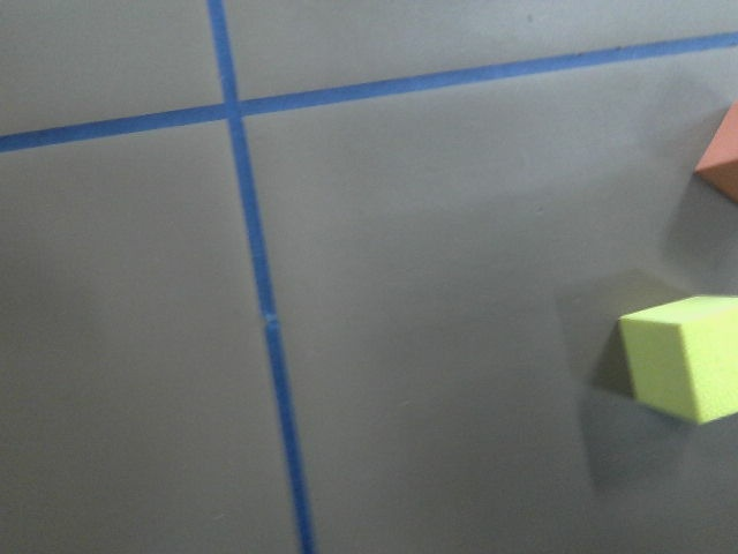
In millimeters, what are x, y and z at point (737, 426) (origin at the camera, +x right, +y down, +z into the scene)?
(260, 103, 377)

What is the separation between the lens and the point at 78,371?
32.4 centimetres

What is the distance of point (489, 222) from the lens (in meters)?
0.356

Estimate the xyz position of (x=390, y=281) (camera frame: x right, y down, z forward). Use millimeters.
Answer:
(13, 1, 348)

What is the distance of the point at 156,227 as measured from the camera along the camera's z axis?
0.330 metres

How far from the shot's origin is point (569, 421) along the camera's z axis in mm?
362

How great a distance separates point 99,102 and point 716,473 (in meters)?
0.479

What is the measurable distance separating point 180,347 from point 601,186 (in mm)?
297

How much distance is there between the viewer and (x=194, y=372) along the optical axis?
1.091ft

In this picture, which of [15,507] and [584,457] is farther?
[584,457]

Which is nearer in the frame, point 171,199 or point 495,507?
point 171,199

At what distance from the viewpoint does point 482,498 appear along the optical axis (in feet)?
1.162

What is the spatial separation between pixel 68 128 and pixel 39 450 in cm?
19.5

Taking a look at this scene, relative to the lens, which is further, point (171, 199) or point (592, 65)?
point (592, 65)

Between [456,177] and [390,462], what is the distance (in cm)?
19.1

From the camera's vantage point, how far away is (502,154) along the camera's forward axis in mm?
358

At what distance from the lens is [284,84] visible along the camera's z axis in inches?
13.40

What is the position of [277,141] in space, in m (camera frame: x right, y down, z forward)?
(-0.058, -0.088, 0.340)

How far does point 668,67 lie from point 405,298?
0.806ft

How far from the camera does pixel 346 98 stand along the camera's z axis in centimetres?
34.5

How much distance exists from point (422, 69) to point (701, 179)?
0.690 feet
